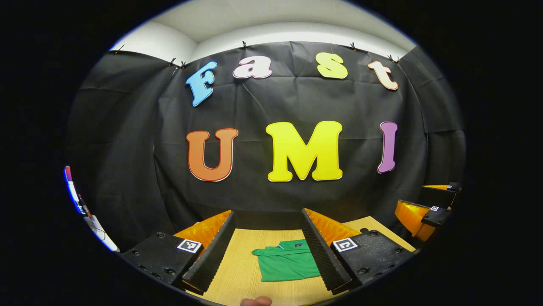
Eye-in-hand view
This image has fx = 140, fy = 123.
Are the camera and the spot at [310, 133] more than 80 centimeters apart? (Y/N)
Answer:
N
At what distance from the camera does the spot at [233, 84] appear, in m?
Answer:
From the lens, the spot at [233, 84] is about 0.50 meters away.
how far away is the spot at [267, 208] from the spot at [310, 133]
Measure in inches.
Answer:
The distance separating the spot at [310, 133] and the spot at [267, 208] is roughly 15 inches.
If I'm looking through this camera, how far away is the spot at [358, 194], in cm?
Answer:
The spot at [358, 194] is at a depth of 50 centimeters.
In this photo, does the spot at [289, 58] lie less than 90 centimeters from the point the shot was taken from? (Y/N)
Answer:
Y
